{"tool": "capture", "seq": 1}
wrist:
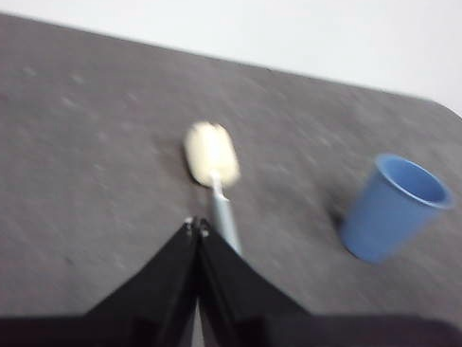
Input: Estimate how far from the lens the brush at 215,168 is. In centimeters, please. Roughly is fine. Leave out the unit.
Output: 48
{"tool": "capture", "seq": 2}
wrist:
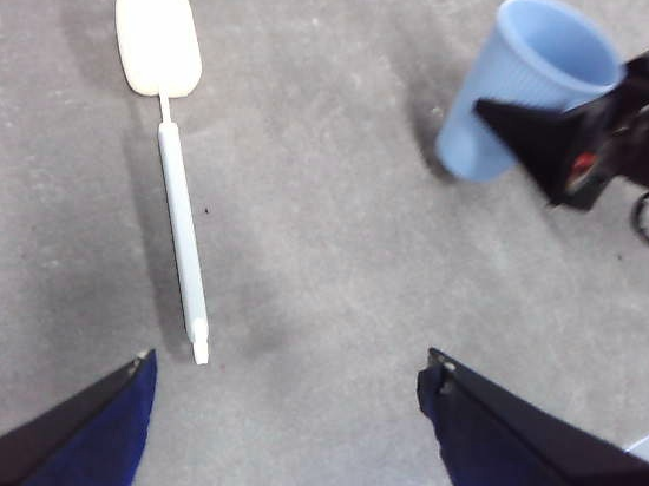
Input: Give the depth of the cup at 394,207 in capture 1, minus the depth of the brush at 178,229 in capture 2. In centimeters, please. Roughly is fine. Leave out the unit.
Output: 10
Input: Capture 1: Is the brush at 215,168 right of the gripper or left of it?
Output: right
